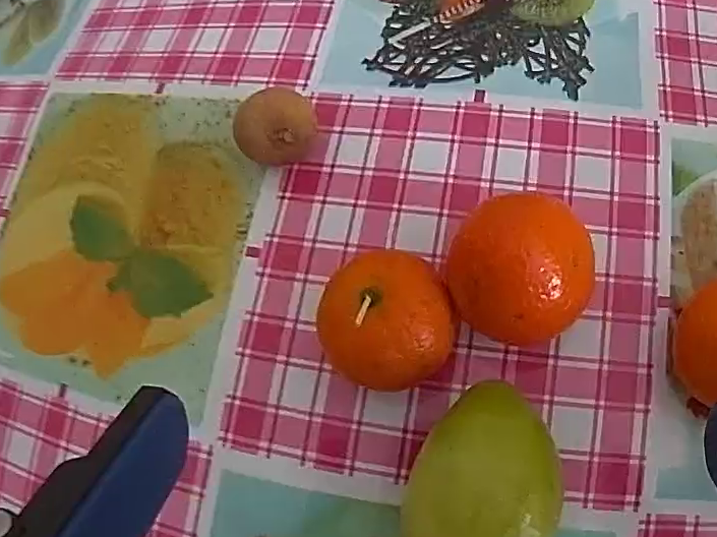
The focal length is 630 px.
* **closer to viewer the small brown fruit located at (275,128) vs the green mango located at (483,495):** the green mango
